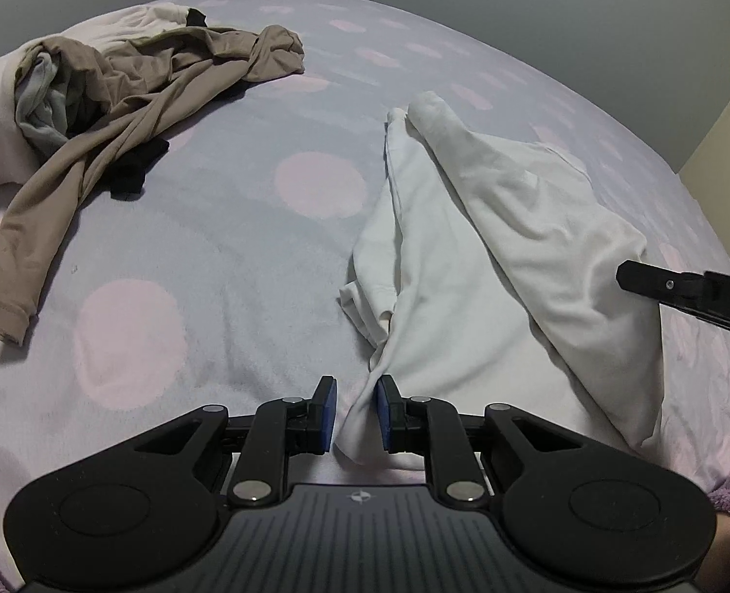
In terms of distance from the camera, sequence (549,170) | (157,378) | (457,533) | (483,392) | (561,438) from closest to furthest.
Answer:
(457,533)
(561,438)
(157,378)
(483,392)
(549,170)

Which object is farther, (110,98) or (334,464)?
(110,98)

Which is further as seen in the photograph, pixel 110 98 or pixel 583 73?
pixel 583 73

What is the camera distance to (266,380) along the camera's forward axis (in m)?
0.164

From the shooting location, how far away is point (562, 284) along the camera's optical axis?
0.196 m

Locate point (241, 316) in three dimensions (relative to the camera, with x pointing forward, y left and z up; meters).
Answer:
(0.178, 0.063, -0.011)

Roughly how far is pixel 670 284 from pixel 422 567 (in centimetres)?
18.9

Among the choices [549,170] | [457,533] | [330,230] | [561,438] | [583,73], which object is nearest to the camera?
[457,533]

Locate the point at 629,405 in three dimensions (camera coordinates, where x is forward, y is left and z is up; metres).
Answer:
(0.167, -0.159, -0.066)

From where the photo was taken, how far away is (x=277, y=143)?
10.48 inches

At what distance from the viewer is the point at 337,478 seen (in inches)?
5.84

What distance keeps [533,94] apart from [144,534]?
83.8 centimetres

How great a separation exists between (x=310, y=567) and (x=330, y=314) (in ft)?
0.512

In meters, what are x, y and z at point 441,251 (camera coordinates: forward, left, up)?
(0.214, -0.046, 0.027)

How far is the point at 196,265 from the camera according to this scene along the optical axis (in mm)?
186

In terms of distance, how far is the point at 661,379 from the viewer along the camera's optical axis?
0.156m

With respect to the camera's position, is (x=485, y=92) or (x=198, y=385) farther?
(x=485, y=92)

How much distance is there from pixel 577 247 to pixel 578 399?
9.6 centimetres

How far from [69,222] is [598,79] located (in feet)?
5.495

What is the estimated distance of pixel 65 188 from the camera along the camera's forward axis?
157 mm

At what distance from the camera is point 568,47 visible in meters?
0.998

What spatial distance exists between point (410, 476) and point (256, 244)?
0.154 meters

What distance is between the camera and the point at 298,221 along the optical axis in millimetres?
226
